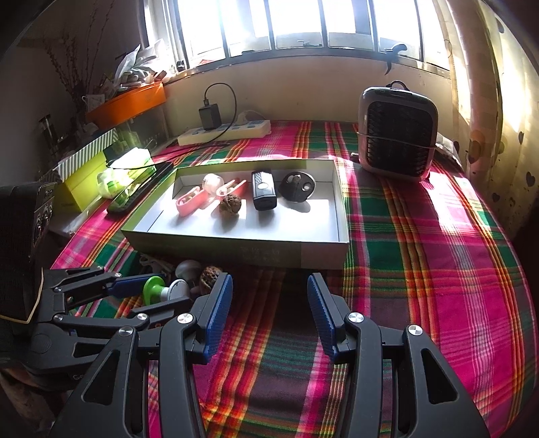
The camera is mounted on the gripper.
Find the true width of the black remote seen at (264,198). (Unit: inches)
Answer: 1.0 inches.
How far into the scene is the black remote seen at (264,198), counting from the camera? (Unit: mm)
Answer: 232 millimetres.
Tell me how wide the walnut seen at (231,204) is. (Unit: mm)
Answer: 25 millimetres.
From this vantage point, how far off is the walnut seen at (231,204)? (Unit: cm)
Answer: 23.1 centimetres.
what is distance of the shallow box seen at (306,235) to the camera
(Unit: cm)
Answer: 20.9 centimetres.
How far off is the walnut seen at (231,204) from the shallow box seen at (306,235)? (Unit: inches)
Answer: 3.5 inches.
